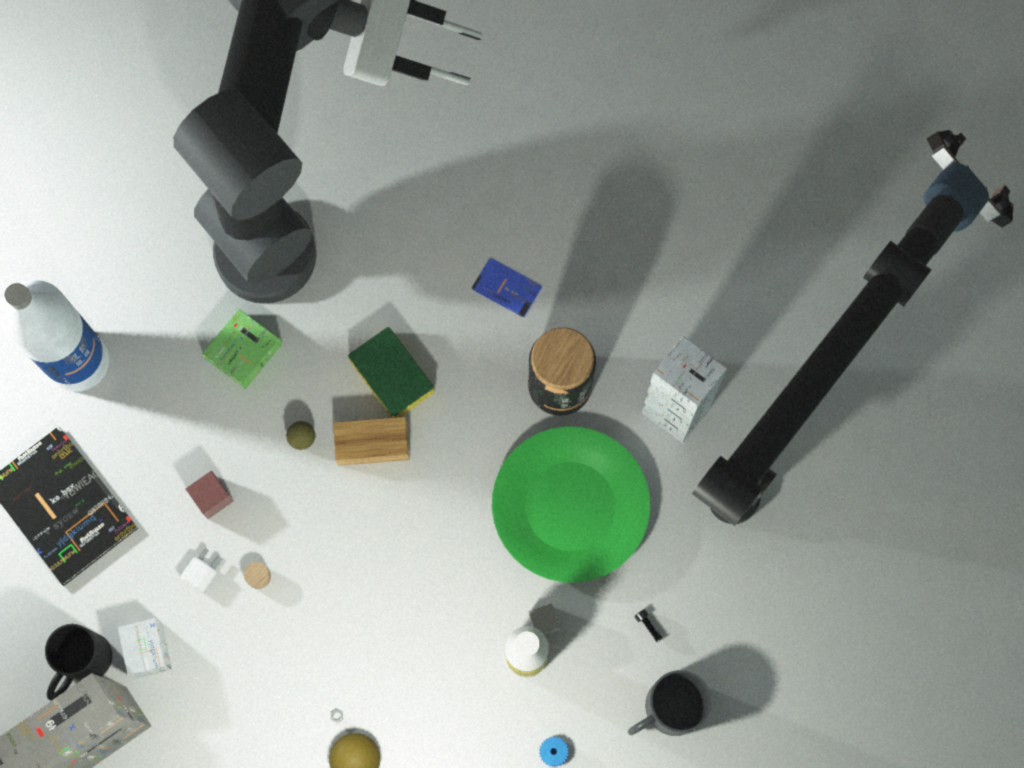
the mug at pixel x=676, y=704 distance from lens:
233 centimetres
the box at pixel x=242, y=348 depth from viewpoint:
243 centimetres
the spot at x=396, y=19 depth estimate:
235 centimetres
